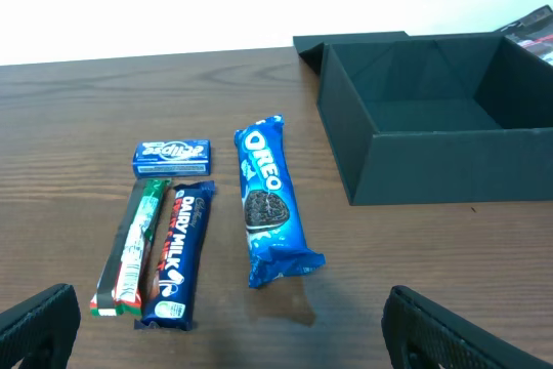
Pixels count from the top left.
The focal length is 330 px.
Is it wrong to say the Oreo packet at 283,257 isn't to the left of the dark blue wrapper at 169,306?
No.

If this photo were flipped vertically, top to bottom, would the Oreo packet at 283,257 be on the left or right side of the dark blue wrapper?
Right.

